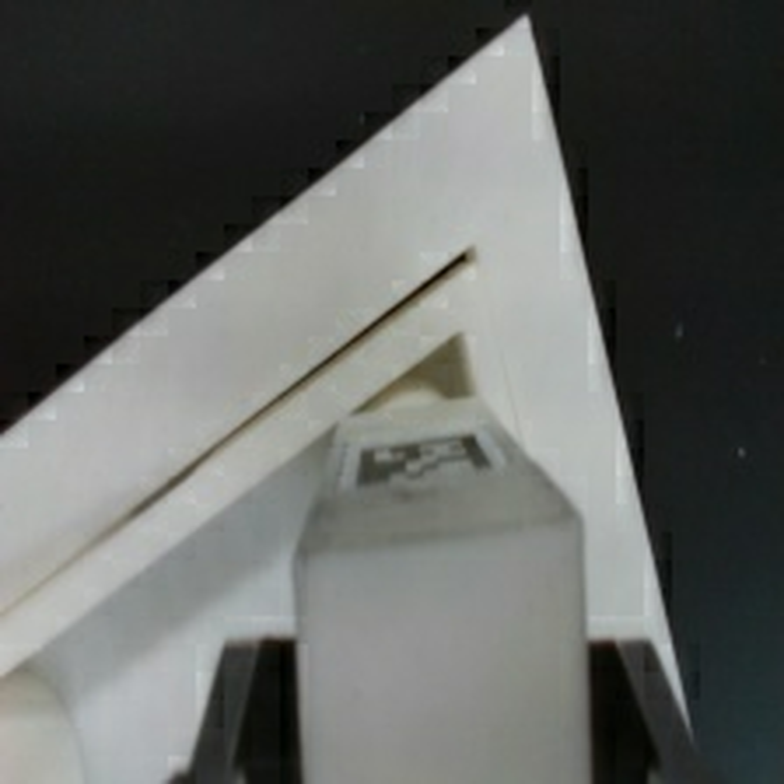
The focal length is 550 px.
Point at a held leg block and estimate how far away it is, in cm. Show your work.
Location: (435, 596)
Endpoints: (295, 599), (582, 589)
Size in pixels = √((582 − 295)² + (599 − 589)²) = 287 px
Actual size ≈ 3.1 cm
Distance = focal length × actual size ÷ size in pixels = 550 × 3.1 ÷ 287 = 5.9 cm
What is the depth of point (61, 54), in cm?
14.5
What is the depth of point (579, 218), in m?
0.146
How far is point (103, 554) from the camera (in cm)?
12.3
